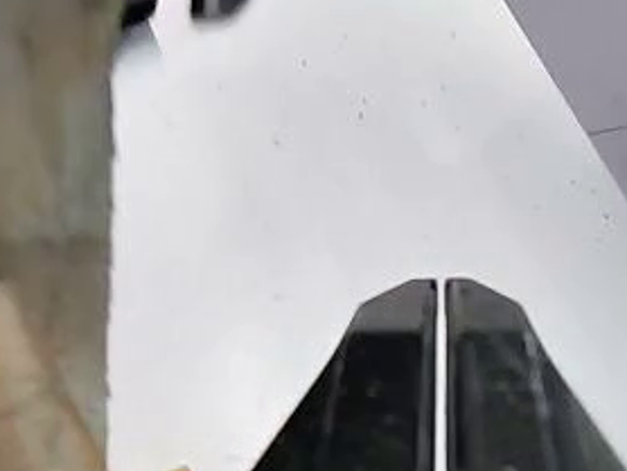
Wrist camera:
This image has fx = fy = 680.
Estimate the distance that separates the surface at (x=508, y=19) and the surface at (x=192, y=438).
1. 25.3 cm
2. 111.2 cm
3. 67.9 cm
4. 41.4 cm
1
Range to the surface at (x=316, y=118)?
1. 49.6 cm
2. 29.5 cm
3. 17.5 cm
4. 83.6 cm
2
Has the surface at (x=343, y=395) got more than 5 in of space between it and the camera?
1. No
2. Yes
1
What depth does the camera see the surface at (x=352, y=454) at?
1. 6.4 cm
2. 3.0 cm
1
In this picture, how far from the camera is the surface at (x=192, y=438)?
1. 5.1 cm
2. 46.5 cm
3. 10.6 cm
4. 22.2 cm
4
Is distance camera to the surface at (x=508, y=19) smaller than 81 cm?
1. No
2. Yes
2
